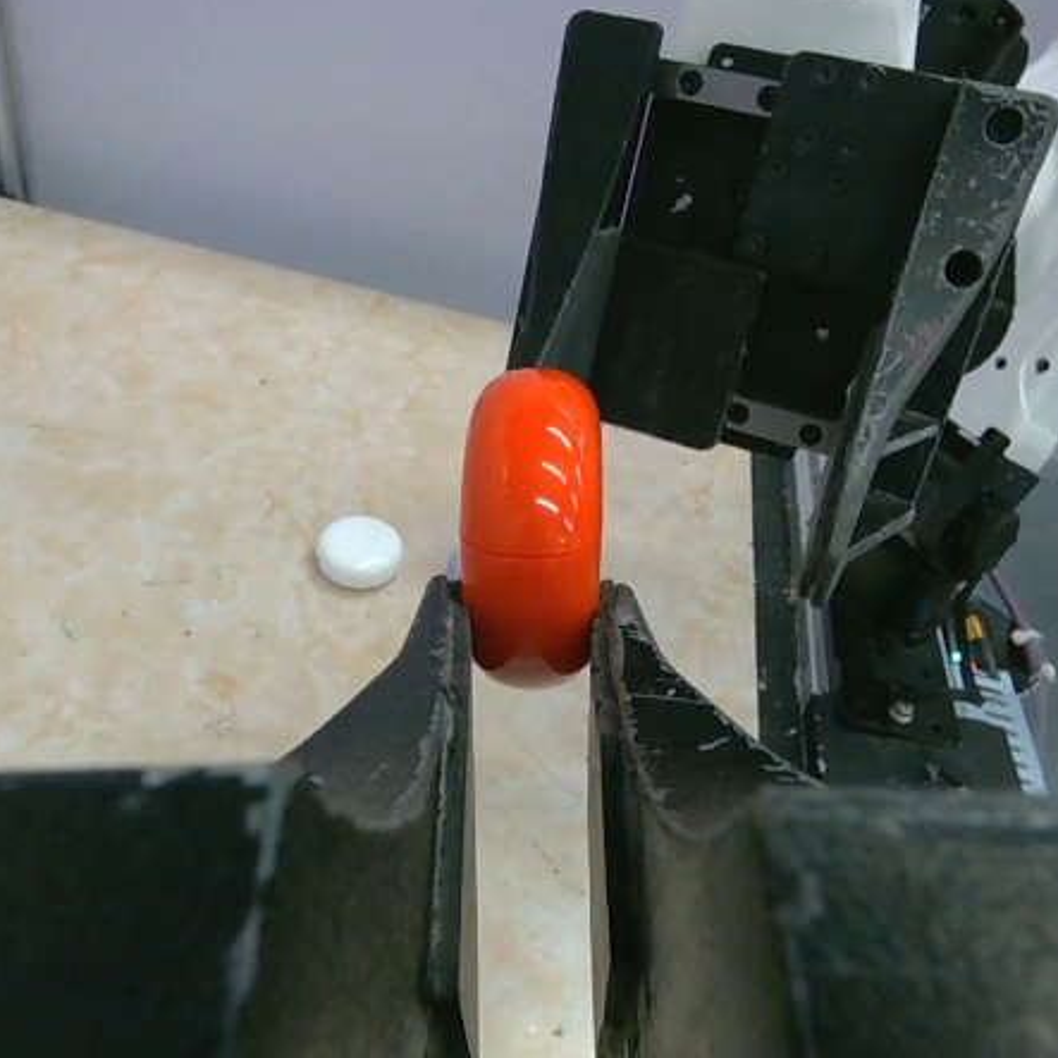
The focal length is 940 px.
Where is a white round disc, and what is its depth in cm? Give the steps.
Location: (357, 545)
Endpoints: (316, 552), (402, 552)
Apparent size = 402 − 316 = 86 px
Actual size ≈ 4.8 cm
Distance from the camera = focal length × actual size / apparent size = 940 × 4.8 / 86 = 52.5 cm
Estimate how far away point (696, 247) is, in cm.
23.3
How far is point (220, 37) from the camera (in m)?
0.748
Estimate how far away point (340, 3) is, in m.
0.717
